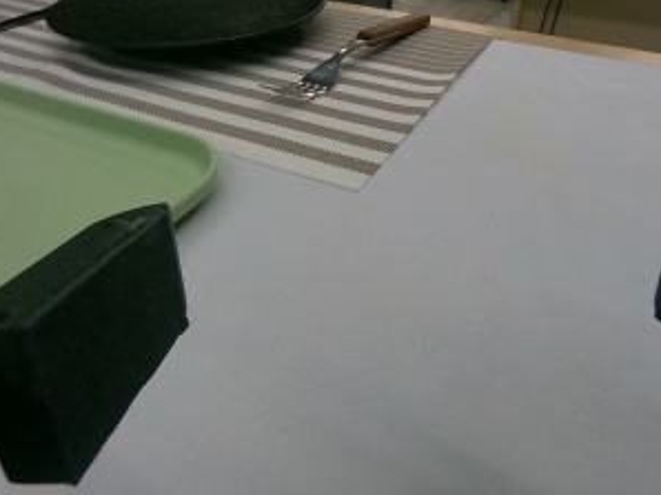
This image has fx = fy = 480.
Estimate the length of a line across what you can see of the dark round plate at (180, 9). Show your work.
Real size ≈ 20.4 cm
Edges: (47, 9), (320, 9)
Size in the image = 320 - 47 = 273 px
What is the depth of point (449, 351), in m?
0.160
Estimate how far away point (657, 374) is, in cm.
15.5
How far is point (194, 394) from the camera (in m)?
0.145
